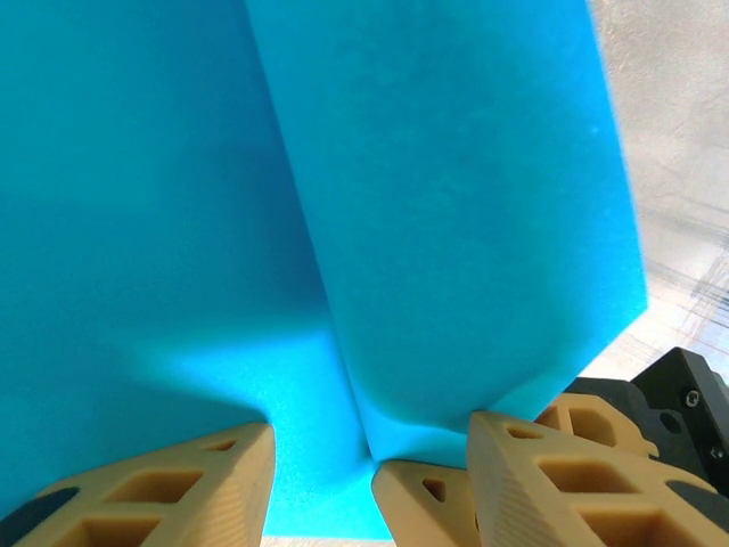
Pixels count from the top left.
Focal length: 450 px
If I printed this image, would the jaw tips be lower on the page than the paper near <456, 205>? yes
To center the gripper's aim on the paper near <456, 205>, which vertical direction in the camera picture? up
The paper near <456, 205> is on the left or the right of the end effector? right
